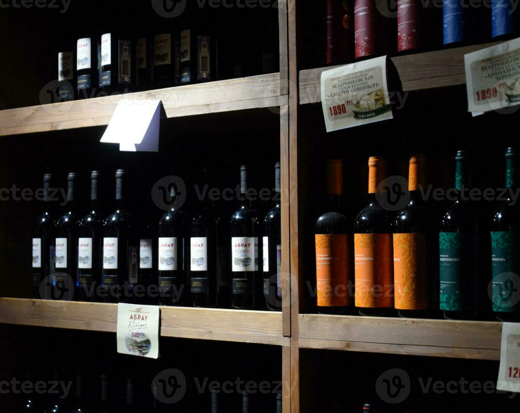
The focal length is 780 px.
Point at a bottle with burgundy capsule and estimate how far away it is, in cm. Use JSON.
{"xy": [89, 247], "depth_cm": 184.4}
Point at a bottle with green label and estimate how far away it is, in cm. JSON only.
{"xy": [459, 249], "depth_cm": 140.1}
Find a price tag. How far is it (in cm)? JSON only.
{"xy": [355, 94], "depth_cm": 146.2}
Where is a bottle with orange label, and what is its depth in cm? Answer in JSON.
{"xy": [412, 248], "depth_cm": 143.6}
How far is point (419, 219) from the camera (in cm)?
146.2
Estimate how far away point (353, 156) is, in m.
1.77
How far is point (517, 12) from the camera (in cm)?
136.7
